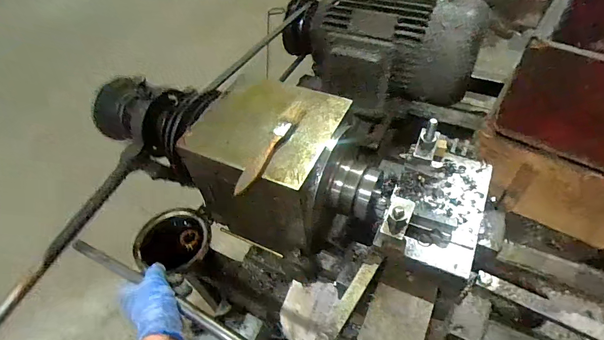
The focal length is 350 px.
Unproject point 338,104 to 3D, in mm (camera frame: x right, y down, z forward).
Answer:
(47, -85, 452)

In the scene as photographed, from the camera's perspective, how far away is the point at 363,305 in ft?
1.43

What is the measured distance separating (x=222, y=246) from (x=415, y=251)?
1.215 ft

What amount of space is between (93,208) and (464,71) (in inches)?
24.45

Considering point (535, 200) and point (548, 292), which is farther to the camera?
point (535, 200)

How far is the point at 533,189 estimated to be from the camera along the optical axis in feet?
1.92

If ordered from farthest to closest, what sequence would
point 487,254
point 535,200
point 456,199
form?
point 535,200 → point 487,254 → point 456,199

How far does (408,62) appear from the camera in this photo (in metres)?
0.61

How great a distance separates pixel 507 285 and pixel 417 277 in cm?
10.7

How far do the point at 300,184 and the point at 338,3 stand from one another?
0.42 meters

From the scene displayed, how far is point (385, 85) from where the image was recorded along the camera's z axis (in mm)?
625

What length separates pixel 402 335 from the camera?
0.40m

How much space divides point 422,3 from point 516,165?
1.031 feet

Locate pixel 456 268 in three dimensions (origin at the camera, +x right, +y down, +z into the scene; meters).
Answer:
(0.178, 0.113, 0.406)

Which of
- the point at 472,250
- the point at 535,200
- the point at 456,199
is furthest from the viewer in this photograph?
the point at 535,200

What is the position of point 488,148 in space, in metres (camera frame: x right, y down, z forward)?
(0.316, -0.036, 0.597)

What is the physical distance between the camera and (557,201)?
580mm

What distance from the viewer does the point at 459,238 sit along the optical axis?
0.43 meters

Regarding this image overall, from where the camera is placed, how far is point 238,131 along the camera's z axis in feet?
1.47

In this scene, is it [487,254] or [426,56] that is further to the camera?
[426,56]

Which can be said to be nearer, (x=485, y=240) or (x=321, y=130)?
(x=321, y=130)

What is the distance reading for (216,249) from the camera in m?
0.65

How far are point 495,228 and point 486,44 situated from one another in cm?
71.3
